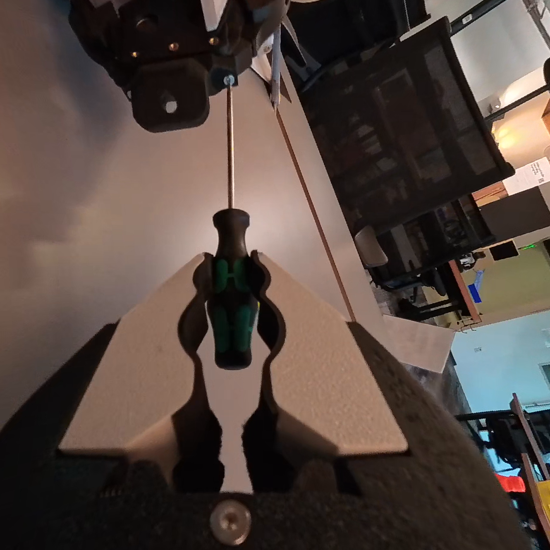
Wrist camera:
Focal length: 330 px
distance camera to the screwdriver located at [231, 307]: 12.8 cm
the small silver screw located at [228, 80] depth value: 17.5 cm
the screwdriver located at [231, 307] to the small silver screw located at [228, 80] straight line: 12.2 cm
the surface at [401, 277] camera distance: 216.3 cm
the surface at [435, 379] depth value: 467.3 cm
